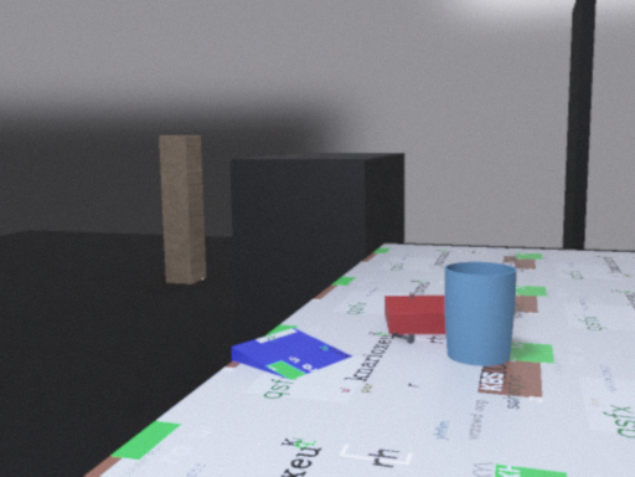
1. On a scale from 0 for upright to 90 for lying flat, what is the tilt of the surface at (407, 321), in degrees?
0
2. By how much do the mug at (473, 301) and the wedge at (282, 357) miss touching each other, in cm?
11
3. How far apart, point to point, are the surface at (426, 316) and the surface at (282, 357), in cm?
20
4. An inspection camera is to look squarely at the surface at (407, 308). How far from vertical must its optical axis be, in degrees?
2
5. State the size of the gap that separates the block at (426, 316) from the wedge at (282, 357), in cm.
9
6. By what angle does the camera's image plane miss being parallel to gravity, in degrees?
9
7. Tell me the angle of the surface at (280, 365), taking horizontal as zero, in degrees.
9
